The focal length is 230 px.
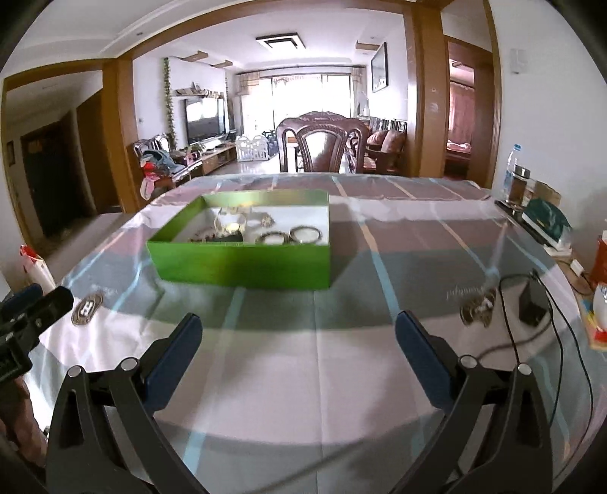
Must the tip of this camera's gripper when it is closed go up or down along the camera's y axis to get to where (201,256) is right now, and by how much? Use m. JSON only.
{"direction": "up", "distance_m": 0.024}

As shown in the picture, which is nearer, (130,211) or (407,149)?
(407,149)

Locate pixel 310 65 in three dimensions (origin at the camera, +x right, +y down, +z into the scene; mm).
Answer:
(259, -4513, 4537)

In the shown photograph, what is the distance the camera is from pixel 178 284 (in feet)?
1.08

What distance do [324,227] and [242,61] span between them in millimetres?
5812

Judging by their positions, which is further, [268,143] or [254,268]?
[268,143]

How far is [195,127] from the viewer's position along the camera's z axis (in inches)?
152.72

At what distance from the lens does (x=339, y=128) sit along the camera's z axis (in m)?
1.01

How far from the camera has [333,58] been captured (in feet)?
13.78

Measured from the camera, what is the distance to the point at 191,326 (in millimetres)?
95

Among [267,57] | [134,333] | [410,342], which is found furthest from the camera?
[267,57]

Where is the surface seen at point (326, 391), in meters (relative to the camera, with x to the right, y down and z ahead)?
(0.025, 0.139, 0.193)

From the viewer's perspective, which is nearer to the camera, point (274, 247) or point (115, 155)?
point (274, 247)

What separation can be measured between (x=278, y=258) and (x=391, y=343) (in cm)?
17.0

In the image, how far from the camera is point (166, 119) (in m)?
3.06

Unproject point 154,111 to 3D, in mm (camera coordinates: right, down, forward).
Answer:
(-2328, -2176, 2727)

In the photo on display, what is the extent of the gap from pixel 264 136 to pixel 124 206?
125.08 inches

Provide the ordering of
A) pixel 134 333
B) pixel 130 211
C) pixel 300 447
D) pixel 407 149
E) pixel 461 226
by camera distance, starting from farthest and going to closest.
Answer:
1. pixel 130 211
2. pixel 407 149
3. pixel 461 226
4. pixel 134 333
5. pixel 300 447

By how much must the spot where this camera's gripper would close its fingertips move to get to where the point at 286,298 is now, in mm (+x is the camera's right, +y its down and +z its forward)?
(-18, 31, 175)

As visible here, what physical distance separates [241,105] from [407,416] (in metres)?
6.54

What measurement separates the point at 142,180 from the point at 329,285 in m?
3.50

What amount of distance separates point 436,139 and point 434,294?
2.20 meters

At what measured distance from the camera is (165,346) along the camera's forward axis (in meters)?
0.07

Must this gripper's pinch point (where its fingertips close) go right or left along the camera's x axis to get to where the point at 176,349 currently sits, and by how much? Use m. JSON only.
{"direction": "left", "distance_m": 0.052}

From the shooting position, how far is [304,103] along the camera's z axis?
5078mm

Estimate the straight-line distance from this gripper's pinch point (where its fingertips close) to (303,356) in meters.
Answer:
0.13

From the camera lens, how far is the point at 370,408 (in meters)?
0.17
